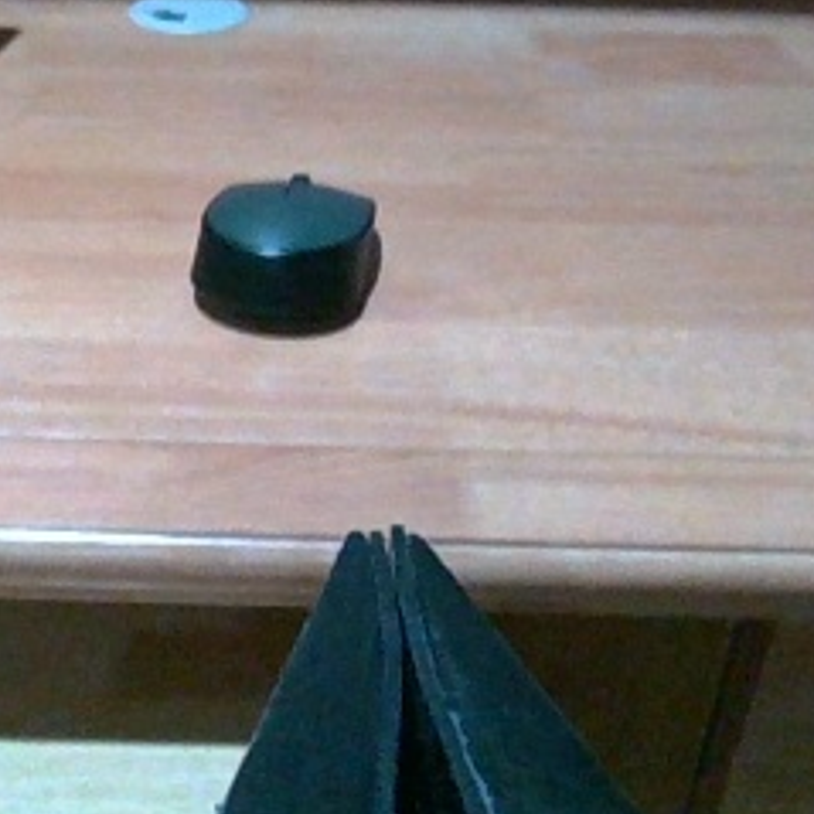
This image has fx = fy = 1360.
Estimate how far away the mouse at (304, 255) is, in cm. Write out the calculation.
Real size ≈ 6.2 cm
Endpoints: (195, 255), (379, 255)
Size in pixels = 379 - 195 = 184 px
Depth = focal length × real size / size in pixels = 1360 × 6.2 / 184 = 45.8 cm
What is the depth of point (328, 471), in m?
0.383
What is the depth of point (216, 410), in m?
0.407
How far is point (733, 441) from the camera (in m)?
0.395
